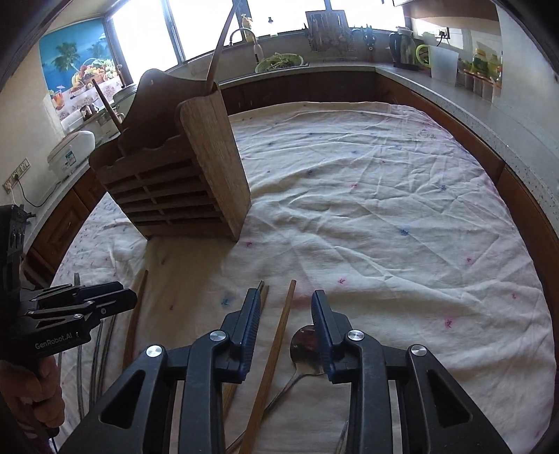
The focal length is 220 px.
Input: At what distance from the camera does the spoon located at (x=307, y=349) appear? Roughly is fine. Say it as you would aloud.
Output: Thirteen centimetres
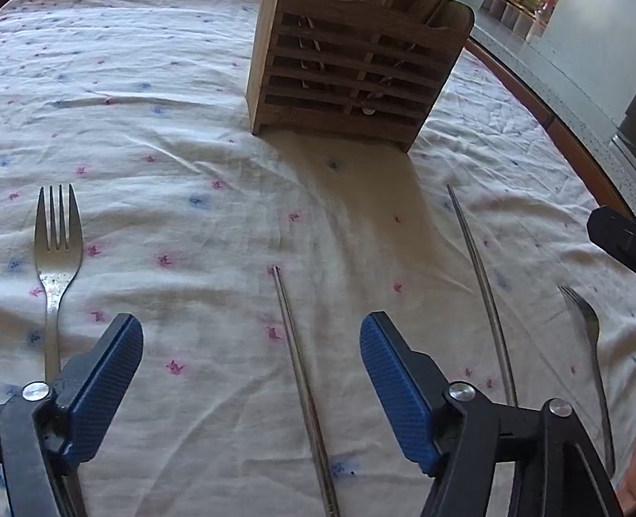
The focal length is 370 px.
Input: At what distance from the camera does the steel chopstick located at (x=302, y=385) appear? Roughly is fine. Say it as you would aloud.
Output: Seventeen centimetres
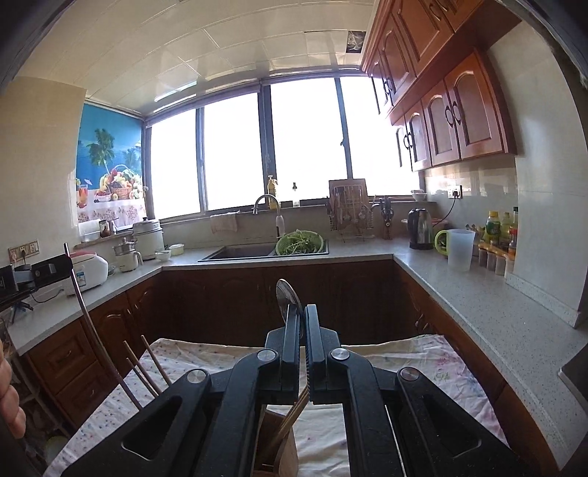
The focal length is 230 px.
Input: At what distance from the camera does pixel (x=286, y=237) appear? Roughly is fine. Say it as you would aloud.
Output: One hundred forty-nine centimetres
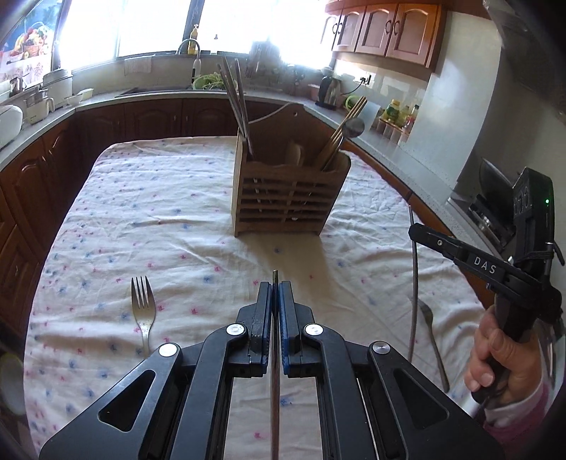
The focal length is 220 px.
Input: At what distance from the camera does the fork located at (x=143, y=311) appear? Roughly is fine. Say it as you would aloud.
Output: Twenty centimetres
